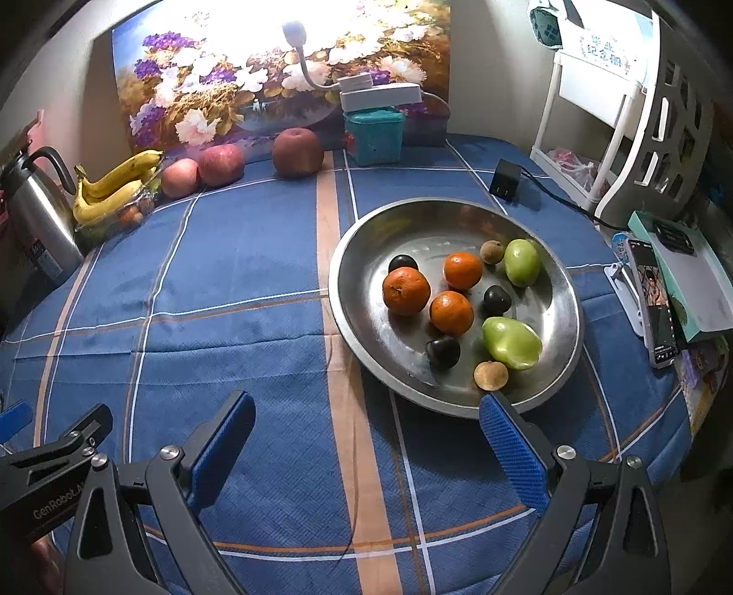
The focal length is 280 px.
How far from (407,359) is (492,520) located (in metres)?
0.147

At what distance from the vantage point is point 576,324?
0.201m

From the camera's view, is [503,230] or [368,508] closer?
[368,508]

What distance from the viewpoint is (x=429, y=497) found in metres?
0.161

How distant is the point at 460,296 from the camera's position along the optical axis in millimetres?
217

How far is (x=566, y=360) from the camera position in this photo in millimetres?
184

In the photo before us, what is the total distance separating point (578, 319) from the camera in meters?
0.201

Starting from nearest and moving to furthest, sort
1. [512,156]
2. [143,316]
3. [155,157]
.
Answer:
[143,316], [155,157], [512,156]

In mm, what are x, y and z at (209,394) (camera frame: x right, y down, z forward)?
(-130, 67, 202)

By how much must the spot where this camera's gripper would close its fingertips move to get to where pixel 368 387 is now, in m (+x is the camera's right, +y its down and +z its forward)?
(0.001, 0.019, 0.079)

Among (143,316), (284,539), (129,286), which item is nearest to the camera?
(284,539)

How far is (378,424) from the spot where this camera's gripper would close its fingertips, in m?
0.078

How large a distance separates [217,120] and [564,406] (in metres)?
0.611

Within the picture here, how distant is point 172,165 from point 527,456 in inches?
21.13

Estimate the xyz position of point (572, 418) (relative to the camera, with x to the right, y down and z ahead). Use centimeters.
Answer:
(18.2, 9.1, 18.4)

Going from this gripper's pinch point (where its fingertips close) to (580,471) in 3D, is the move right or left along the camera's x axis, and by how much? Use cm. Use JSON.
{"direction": "right", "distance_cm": 6.0}

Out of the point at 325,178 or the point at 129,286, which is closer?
the point at 129,286

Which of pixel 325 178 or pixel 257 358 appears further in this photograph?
pixel 325 178

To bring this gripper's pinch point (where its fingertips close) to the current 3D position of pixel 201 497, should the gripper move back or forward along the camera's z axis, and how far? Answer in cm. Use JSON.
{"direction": "back", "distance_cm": 7.2}

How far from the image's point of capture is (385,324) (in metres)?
0.239

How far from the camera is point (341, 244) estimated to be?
0.808 feet

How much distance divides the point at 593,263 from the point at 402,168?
1.035ft

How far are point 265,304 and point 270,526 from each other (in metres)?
0.191

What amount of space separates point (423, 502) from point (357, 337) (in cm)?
13.0

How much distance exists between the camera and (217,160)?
1.106 ft

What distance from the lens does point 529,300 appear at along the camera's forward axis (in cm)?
25.3

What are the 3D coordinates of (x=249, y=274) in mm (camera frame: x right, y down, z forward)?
(-119, -41, 270)
